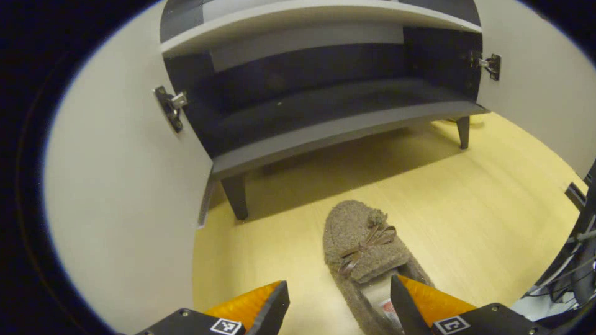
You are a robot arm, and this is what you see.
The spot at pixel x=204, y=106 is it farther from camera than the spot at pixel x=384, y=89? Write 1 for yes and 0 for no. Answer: 0
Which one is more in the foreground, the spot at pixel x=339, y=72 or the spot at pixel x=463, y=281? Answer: the spot at pixel x=463, y=281
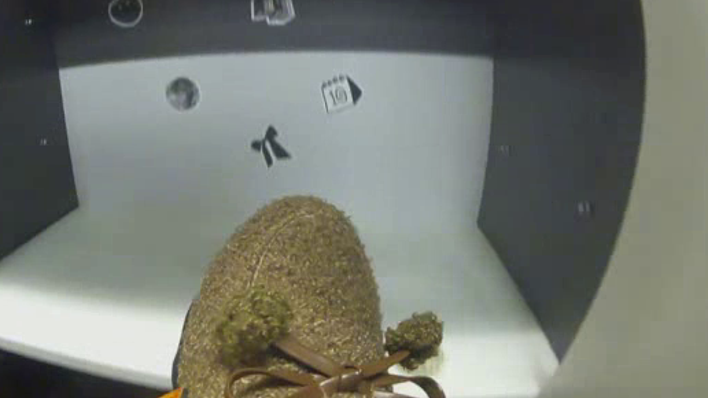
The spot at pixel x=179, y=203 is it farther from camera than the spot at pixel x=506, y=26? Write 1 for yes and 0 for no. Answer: 1
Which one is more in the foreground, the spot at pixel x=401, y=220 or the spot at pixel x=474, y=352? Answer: the spot at pixel x=474, y=352
